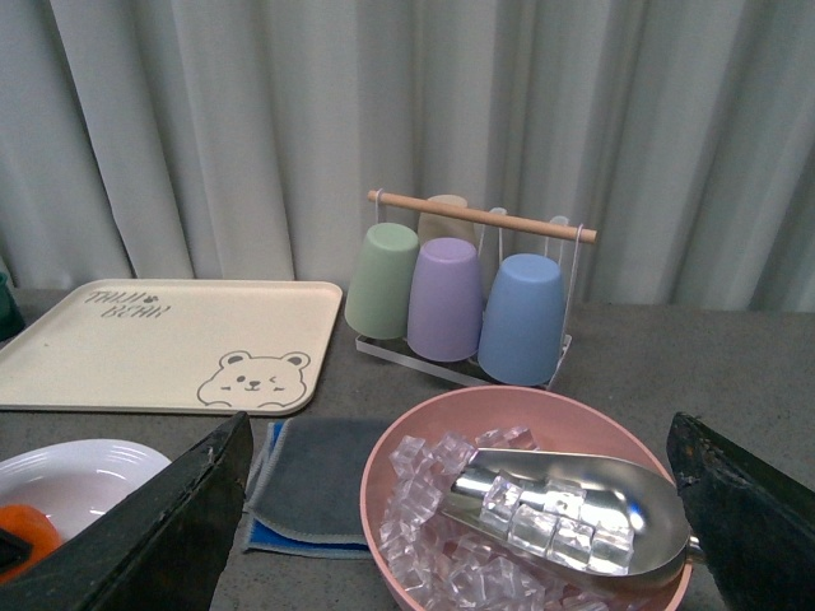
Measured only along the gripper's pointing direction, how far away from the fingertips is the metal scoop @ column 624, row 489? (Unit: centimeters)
14 cm
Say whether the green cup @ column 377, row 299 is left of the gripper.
yep
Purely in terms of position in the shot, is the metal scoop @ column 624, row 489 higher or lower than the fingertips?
lower
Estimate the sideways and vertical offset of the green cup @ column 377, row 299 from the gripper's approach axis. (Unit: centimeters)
4 cm to the left and 18 cm down
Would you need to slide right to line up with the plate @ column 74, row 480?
nope
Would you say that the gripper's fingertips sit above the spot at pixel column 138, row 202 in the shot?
nope
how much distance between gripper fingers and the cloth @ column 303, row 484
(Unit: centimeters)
36 cm
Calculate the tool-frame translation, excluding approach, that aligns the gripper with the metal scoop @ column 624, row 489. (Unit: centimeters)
13 cm to the right and 18 cm down
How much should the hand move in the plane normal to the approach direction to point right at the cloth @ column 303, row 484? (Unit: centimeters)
10 cm to the left and 27 cm down
